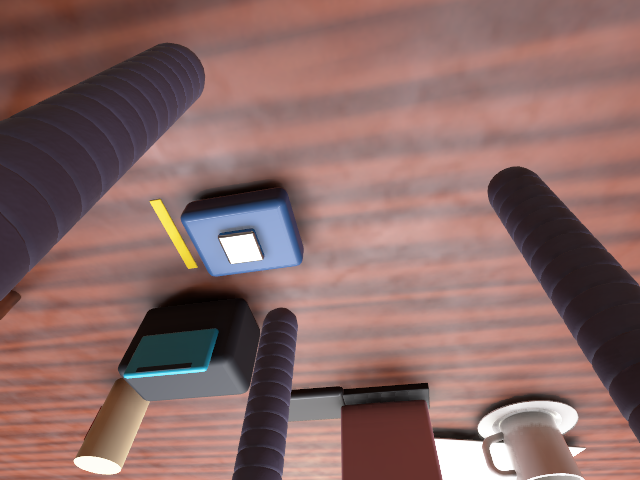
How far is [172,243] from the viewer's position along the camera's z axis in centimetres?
37.9

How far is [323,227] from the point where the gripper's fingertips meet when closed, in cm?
21.9

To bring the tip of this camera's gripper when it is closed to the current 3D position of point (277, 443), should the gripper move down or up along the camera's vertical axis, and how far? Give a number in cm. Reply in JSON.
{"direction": "down", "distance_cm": 8.5}

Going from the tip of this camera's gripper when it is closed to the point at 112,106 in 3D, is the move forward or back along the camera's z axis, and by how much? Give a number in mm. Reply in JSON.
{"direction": "back", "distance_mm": 76}

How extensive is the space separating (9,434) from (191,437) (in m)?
0.354

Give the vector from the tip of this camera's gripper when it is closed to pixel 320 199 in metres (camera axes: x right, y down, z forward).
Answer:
(-0.002, -0.025, 0.199)

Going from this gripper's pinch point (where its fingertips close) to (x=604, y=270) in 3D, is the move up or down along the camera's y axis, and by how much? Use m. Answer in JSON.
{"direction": "down", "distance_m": 0.020}

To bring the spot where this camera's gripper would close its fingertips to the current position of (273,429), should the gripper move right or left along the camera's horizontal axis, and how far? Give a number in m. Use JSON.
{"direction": "left", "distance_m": 0.019}

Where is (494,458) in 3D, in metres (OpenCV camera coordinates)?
(0.316, 0.396, 0.649)

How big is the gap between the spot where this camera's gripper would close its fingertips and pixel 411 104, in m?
0.185

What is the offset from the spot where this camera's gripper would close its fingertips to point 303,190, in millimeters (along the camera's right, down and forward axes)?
(-18, -33, 194)

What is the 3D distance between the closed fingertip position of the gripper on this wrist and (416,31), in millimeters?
187

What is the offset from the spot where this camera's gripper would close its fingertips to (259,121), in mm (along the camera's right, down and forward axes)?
(-52, -85, 155)

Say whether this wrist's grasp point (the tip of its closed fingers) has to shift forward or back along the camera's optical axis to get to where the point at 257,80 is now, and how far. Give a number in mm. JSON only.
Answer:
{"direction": "forward", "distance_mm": 136}

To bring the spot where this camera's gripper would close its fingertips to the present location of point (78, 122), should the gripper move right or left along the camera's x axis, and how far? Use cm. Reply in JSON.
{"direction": "left", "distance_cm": 4.1}

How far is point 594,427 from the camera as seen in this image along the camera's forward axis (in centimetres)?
59.2

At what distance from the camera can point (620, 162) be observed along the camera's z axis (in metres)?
0.307

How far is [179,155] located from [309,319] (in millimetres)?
245

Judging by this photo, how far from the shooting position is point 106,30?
0.258m

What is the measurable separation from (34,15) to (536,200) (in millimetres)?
339
